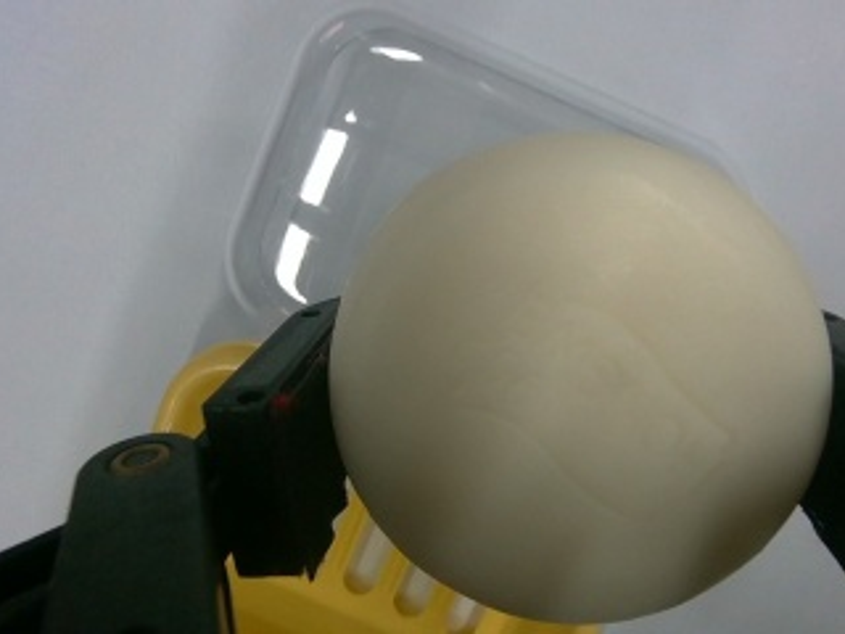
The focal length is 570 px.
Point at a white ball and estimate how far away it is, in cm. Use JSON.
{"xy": [582, 347], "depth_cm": 6.7}
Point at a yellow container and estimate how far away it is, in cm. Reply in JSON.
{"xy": [373, 595], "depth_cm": 17.4}
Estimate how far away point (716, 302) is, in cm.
6.8
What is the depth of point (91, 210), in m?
0.19
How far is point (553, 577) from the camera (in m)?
0.07
